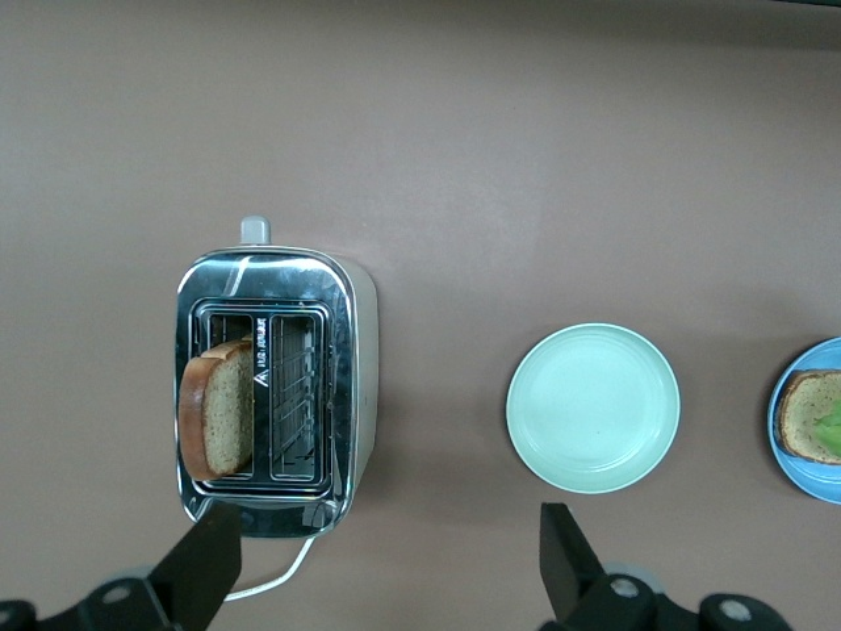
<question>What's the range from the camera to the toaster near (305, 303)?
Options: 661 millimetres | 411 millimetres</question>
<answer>411 millimetres</answer>
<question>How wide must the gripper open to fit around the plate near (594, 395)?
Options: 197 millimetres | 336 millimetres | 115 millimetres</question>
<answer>197 millimetres</answer>
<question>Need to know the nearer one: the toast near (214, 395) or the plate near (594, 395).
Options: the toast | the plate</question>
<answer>the toast</answer>
